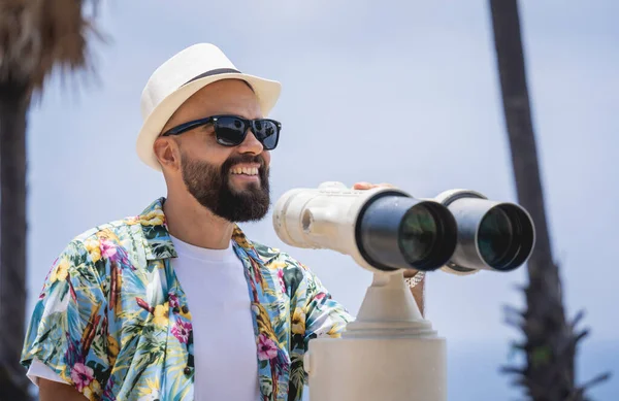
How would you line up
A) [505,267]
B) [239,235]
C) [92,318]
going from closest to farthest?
[505,267]
[92,318]
[239,235]

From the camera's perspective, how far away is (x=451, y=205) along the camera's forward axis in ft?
15.8

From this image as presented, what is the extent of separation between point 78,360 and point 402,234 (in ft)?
5.97

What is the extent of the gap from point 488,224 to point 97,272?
184 cm

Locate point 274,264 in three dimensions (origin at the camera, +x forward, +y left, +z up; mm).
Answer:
(7193, 121, -224)

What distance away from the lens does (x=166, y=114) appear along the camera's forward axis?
273 inches

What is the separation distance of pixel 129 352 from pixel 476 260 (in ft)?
5.76

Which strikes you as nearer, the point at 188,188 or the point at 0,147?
the point at 188,188

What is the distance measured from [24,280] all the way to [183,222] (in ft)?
68.5

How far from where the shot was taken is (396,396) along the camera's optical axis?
15.5ft

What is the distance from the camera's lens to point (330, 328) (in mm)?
6875

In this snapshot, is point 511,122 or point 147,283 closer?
point 147,283

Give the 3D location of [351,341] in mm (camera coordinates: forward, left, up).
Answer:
(4841, -99, -333)

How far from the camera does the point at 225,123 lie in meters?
6.64

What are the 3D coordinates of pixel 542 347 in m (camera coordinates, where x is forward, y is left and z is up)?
(17.57, -1.99, -1.26)

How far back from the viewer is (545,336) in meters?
17.5

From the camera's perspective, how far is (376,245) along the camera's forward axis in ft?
14.9

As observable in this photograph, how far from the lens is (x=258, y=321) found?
262 inches

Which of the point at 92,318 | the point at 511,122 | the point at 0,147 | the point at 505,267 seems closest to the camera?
the point at 505,267

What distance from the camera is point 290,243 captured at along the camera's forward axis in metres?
5.37

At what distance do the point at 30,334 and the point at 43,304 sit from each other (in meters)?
0.10

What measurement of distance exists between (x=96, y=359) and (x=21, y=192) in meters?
22.1
